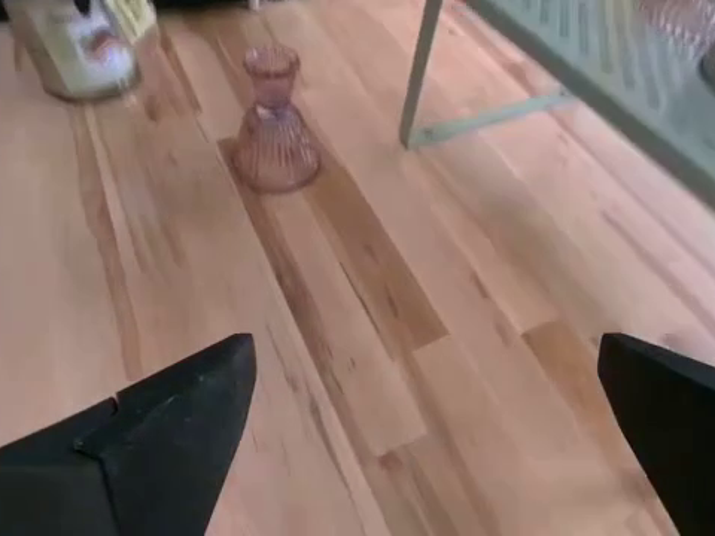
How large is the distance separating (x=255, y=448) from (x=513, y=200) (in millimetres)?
271

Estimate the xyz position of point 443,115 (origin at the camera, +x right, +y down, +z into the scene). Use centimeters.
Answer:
(8.2, -14.5, 45.2)

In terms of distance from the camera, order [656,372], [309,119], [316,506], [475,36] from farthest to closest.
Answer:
[475,36] → [309,119] → [316,506] → [656,372]

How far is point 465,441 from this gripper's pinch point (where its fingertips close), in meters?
0.187

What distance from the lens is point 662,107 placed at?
21.9 cm

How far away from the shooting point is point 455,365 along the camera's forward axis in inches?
11.78

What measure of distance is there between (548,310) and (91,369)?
28.9 centimetres

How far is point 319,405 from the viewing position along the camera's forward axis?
0.914 feet

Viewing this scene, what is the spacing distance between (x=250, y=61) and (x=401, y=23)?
0.967ft

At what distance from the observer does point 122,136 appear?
40.0cm

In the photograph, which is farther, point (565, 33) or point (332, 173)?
point (332, 173)

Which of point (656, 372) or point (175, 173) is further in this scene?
point (175, 173)

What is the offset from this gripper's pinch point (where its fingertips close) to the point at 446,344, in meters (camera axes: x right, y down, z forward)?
(0.039, 0.030, 0.199)

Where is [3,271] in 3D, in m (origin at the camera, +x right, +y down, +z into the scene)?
(-0.221, 0.002, 0.317)

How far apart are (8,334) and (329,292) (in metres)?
0.188

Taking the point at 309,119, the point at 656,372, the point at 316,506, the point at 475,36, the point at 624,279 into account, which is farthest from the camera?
the point at 475,36

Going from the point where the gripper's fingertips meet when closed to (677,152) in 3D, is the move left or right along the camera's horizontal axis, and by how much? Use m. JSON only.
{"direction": "right", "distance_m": 0.122}

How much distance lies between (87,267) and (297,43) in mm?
313

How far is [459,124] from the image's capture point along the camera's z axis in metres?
0.444

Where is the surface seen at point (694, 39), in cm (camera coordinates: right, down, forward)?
(19.3, -13.1, 26.1)

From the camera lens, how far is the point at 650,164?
43.3cm

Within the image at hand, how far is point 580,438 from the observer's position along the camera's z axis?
0.904 ft

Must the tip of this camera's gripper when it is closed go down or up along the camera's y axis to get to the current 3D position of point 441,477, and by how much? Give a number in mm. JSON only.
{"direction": "down", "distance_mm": 95}

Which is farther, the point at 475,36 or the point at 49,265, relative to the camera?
the point at 475,36

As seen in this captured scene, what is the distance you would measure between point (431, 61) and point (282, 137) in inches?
9.14

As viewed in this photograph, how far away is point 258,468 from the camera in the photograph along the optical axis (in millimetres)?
257

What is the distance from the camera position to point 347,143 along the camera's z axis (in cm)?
41.6
